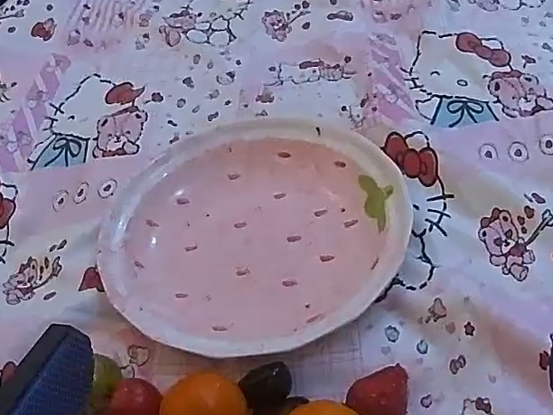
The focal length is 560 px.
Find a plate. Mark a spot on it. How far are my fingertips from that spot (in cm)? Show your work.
Where the fingertips would meet: at (327, 323), depth: about 12.9 cm
Plate: at (256, 239), depth: about 36.1 cm
Forward = object depth - fingertip depth = 36.1 - 12.9 = 23.2 cm
Right of the fingertips: about -4.4 cm
Down from the fingertips: about 0.9 cm
Distance = sqrt(forward^2 + right^2 + down^2) = sqrt(23.2^2 + (-4.4)^2 + 0.9^2) = 23.6 cm
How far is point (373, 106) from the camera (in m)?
0.41
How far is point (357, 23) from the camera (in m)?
0.54
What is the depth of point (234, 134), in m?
0.41
